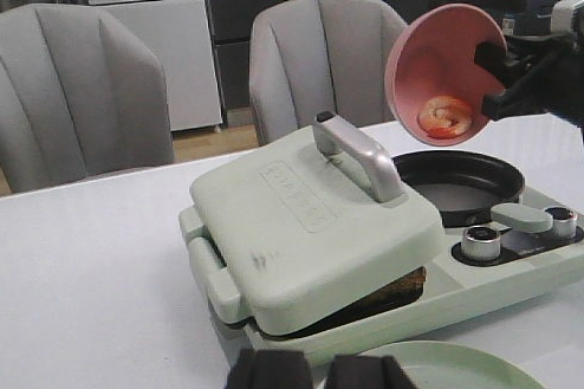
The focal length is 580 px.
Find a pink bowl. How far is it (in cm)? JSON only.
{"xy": [430, 62], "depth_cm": 59.6}
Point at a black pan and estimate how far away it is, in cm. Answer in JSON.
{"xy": [464, 182], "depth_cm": 66.7}
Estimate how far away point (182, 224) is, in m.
0.563
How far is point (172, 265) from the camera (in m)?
0.659
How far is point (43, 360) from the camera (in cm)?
52.7
